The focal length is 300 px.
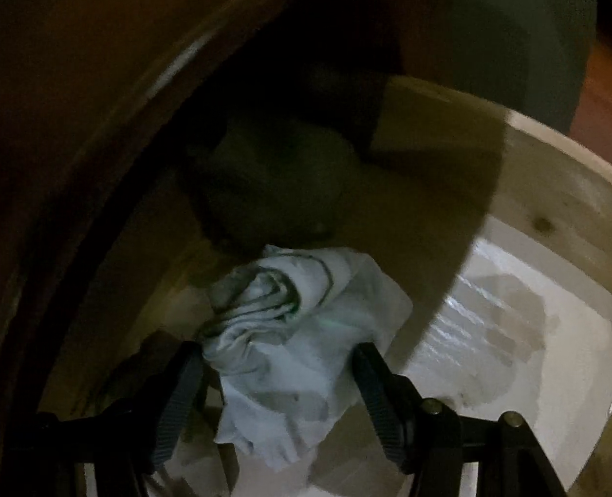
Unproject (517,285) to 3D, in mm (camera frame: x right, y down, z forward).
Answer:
(118, 18, 134)

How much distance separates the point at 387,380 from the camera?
0.09 m

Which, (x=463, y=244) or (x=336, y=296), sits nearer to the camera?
(x=336, y=296)

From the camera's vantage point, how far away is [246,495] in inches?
5.17

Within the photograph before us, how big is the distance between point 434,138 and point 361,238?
0.07 m

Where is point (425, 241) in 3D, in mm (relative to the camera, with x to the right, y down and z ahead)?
(69, -5, 163)

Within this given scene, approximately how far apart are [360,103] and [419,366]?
0.14 metres

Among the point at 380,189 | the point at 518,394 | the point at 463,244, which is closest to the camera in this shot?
the point at 518,394

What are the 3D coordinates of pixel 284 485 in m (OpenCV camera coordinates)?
(-0.009, 0.132, 0.129)

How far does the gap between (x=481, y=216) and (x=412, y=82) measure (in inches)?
3.39

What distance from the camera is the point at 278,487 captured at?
0.424 feet

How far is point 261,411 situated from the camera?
97mm

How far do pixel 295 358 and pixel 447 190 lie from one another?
136 millimetres

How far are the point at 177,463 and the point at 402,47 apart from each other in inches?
9.50

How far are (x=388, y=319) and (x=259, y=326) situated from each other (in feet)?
0.18

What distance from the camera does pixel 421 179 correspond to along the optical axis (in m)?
0.18

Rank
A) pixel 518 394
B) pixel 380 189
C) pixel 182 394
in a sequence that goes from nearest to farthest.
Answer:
1. pixel 182 394
2. pixel 518 394
3. pixel 380 189

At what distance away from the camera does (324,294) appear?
107 millimetres

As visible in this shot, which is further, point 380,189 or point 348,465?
point 380,189

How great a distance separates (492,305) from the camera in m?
0.14

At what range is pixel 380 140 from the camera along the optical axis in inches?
6.71

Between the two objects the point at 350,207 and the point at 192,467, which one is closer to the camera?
the point at 192,467

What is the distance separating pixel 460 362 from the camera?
131mm
